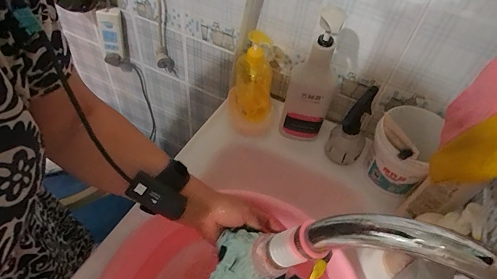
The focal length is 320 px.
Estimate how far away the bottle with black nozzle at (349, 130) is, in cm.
59.4
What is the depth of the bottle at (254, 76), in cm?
62.7
